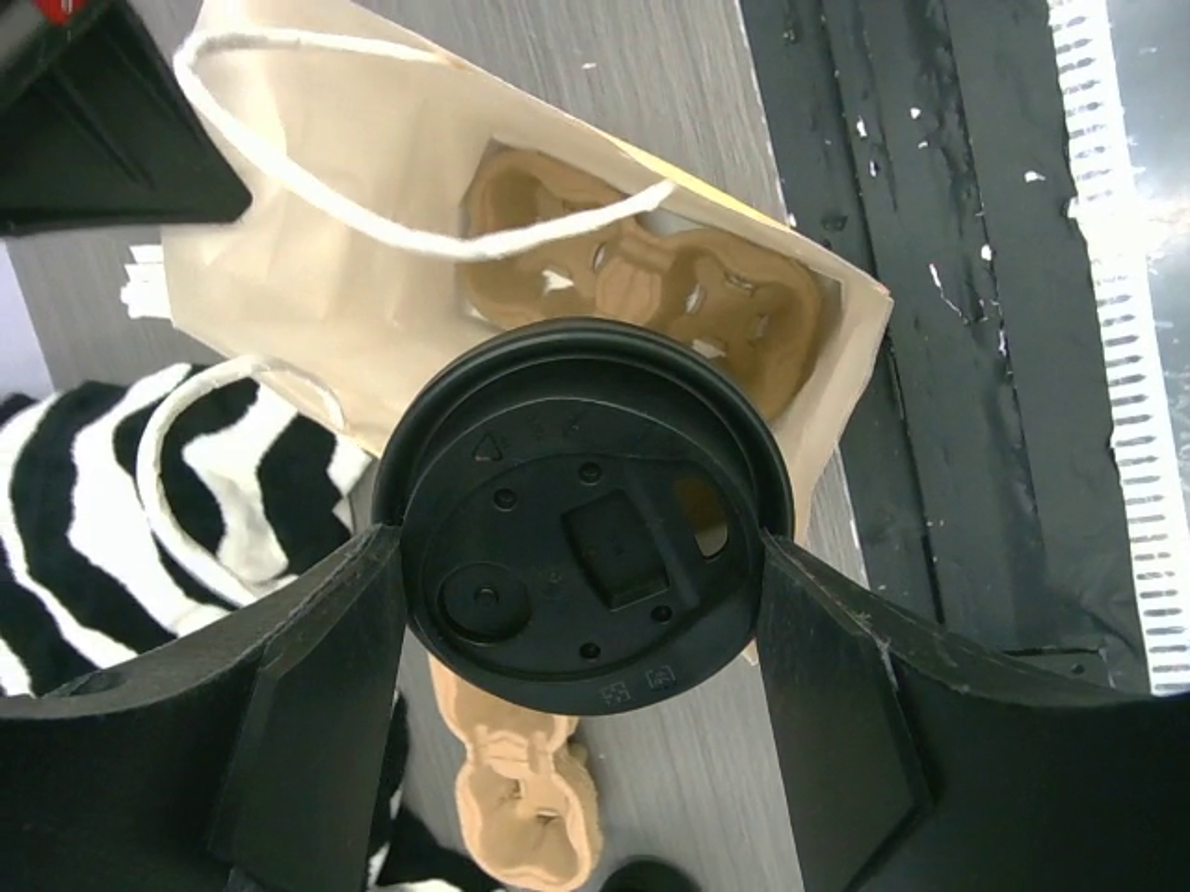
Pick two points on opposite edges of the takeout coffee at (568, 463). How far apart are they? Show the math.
Real size: about 8.1 cm
Opposite edges: (522, 329), (651, 703)
Apparent size = sqrt((651 - 522)^2 + (703 - 329)^2) = 396 px
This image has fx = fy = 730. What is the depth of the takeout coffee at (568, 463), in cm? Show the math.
Depth = focal length * real size / apparent size = 730 * 8.1 / 396 = 14.9 cm
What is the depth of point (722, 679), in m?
0.51
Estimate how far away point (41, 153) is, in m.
0.18
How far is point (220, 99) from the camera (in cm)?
21.9
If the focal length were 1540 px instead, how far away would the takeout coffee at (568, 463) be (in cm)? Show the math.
Depth = focal length * real size / apparent size = 1540 * 8.1 / 396 = 31.5 cm
